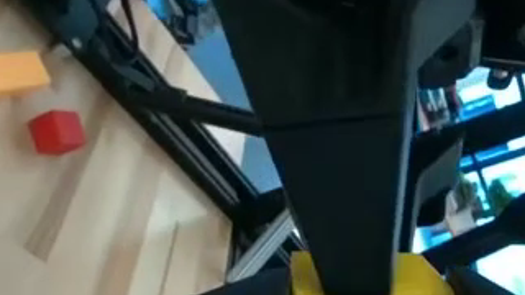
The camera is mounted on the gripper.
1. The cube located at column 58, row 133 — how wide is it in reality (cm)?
Approximately 4.0 cm.
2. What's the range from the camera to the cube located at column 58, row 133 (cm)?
About 44.4 cm from the camera.
